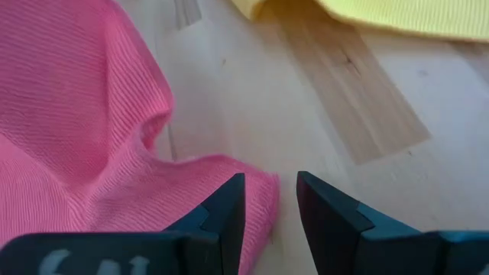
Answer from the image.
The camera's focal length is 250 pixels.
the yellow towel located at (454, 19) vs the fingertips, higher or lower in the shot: Higher
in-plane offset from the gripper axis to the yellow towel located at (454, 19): Right by 0.10 m; up by 0.07 m
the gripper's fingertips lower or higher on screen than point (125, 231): Higher
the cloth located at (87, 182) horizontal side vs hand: Left
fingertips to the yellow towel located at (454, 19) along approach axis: 0.05 m
